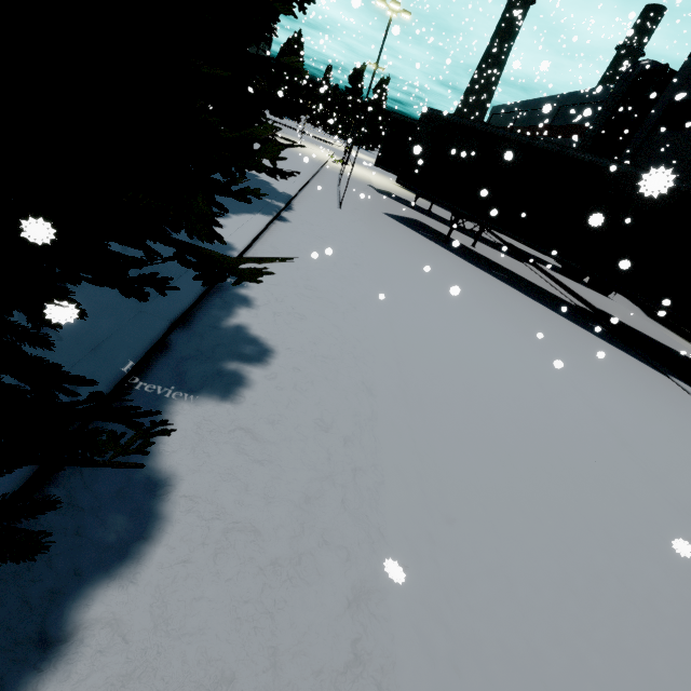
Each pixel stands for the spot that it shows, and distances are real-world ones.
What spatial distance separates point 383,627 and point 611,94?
32185mm

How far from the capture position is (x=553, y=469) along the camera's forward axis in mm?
4230

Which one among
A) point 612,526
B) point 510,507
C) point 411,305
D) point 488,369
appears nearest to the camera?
point 510,507

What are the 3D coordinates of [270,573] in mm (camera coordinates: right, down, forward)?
(-476, 1448, 2191)

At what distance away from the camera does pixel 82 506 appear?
215 cm

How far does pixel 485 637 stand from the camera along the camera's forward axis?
2408 mm

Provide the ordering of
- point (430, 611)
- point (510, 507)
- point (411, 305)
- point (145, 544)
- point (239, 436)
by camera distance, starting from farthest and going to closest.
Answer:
point (411, 305) → point (510, 507) → point (239, 436) → point (430, 611) → point (145, 544)

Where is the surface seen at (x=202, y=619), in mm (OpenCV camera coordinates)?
(-784, 1500, 1894)

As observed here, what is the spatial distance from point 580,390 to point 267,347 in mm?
5932

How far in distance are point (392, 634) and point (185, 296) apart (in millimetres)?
3806

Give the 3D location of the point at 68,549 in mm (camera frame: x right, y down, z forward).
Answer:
(-1565, 1150, 1952)

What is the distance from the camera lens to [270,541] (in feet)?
7.73

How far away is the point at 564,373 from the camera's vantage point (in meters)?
6.95

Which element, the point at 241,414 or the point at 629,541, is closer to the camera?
the point at 241,414

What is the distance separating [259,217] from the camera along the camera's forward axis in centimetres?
777

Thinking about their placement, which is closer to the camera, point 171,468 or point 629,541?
point 171,468

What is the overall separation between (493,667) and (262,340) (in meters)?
3.52

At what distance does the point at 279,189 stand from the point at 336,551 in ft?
35.9

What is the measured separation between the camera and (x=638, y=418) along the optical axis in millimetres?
6355

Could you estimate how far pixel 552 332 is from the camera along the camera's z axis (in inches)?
356

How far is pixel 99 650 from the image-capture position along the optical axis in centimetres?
167

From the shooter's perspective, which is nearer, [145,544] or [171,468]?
[145,544]

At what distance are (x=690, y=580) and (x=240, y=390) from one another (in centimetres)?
490
